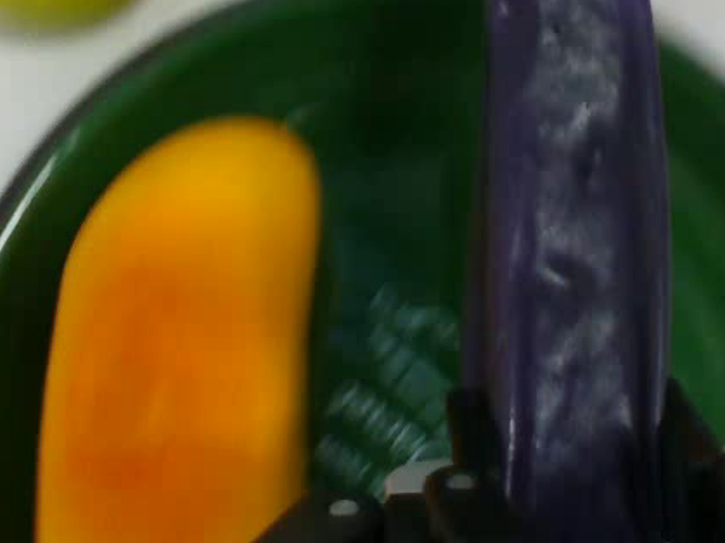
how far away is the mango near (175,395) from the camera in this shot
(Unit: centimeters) Around 22.1 centimeters
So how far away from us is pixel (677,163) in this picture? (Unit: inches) Around 10.2 inches
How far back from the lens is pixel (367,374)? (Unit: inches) Around 10.2 inches
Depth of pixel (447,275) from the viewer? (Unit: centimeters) Around 26.6 centimeters
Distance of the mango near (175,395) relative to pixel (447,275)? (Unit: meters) Around 0.080 meters
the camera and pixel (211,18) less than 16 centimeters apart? No
